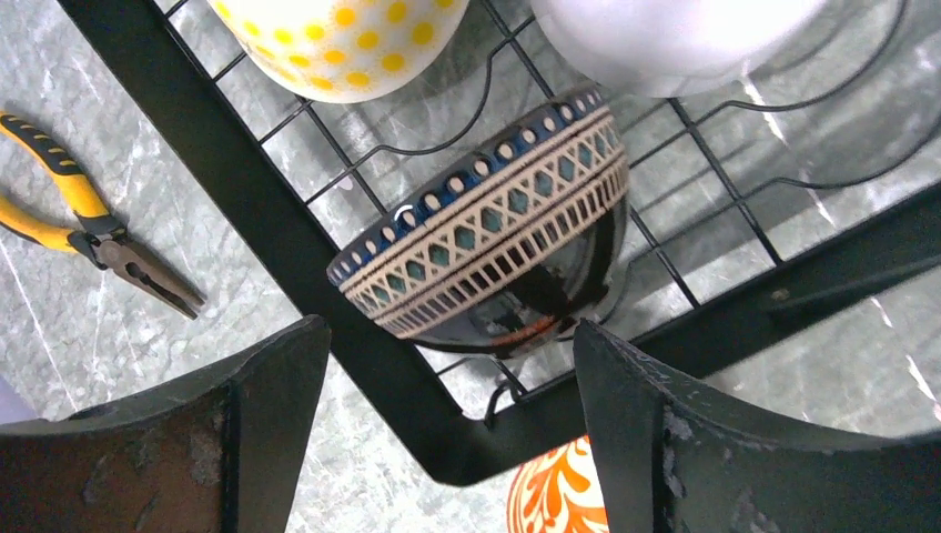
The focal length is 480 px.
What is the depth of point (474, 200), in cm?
11.8
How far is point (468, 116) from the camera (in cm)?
22.8
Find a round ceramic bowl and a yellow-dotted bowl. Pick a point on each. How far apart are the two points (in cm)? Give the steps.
Round ceramic bowl: at (475, 272), depth ≈ 12.4 cm
Yellow-dotted bowl: at (341, 49), depth ≈ 17.5 cm
Gap across the image ≈ 9.5 cm
Depth gap = 17.5 - 12.4 = 5.1 cm
Total distance = sqrt(gap across the image^2 + depth gap^2) = sqrt(9.5^2 + 5.1^2) = 10.8 cm
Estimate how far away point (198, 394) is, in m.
0.082
